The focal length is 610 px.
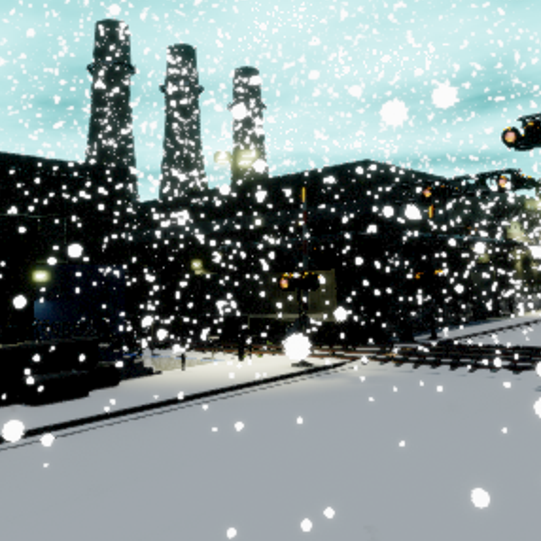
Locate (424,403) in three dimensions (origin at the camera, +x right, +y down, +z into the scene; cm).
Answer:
(465, 382, 1971)

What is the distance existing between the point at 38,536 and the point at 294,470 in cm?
511

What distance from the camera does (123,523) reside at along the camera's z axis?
1097 cm

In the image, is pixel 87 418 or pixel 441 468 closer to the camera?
pixel 441 468

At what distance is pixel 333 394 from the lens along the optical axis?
21.9m

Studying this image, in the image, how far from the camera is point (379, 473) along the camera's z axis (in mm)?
13076

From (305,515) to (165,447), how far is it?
5.63 metres

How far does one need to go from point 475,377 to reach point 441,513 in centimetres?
1425

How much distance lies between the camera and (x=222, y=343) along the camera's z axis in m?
37.1

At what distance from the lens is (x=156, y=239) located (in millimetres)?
51859

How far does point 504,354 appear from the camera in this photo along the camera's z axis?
94.7 feet

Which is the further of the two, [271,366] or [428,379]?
[271,366]

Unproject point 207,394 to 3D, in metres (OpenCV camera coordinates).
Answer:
(-2.19, 3.97, 21.82)

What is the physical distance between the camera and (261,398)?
21.7 meters

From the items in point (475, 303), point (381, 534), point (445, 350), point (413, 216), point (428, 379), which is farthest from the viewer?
point (475, 303)

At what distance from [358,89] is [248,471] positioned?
8.56 meters

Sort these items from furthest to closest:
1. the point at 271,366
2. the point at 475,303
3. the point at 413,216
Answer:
the point at 475,303, the point at 271,366, the point at 413,216

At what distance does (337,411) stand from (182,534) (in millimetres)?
9316

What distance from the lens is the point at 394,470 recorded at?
13281mm

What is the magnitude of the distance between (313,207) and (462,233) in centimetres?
1452

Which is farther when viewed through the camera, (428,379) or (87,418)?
(428,379)

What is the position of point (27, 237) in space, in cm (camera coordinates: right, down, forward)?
(-943, -141, 2344)

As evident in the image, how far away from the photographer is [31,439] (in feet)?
54.7
